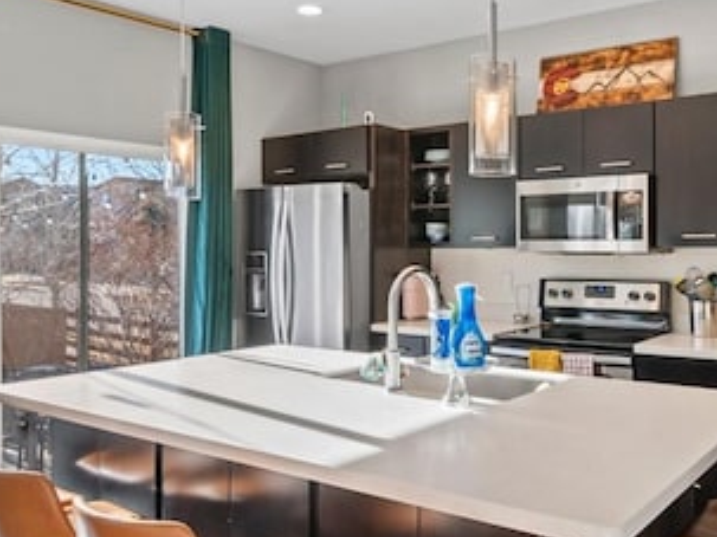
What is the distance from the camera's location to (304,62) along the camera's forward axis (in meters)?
5.70

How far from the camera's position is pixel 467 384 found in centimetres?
260

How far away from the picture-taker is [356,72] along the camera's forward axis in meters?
5.68

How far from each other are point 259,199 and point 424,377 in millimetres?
2661

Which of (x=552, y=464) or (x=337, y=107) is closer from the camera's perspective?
(x=552, y=464)

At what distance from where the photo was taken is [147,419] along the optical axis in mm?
2160

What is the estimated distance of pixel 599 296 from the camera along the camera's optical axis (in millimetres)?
4392

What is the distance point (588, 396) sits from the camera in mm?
2312

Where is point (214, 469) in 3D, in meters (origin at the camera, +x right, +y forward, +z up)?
(-0.42, 2.32, -0.59)

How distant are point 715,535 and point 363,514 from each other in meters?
0.95

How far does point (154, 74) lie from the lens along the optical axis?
4.70m

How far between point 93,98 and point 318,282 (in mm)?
1648

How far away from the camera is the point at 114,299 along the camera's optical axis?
15.1ft

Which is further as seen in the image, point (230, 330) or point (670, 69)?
point (230, 330)

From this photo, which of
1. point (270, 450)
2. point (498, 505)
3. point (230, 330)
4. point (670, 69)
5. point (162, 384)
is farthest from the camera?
point (230, 330)

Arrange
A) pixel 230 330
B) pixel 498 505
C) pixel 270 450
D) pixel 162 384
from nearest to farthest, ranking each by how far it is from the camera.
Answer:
1. pixel 498 505
2. pixel 270 450
3. pixel 162 384
4. pixel 230 330

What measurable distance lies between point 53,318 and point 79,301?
0.17 m

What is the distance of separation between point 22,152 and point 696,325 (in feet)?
12.0

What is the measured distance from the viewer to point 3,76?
13.1 feet

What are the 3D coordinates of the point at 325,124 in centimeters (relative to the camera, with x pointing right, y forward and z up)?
(-24, 590, 111)

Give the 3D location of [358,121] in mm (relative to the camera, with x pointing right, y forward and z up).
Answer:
(11, 5665, 1083)

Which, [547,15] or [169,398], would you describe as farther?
[547,15]

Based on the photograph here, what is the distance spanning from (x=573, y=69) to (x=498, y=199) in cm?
90
